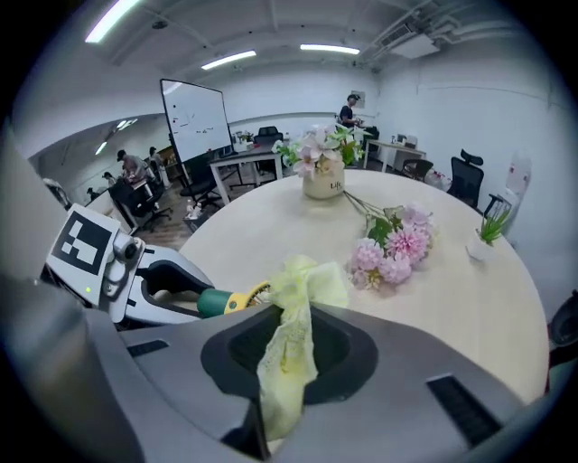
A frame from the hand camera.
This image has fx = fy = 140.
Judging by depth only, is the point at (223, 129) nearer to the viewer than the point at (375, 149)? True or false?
true

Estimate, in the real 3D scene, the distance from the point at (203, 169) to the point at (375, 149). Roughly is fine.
approximately 4.5 m

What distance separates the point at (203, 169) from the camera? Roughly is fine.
approximately 1.5 m

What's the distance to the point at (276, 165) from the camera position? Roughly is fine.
approximately 1.3 m

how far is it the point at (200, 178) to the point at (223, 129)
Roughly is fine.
approximately 1.0 m

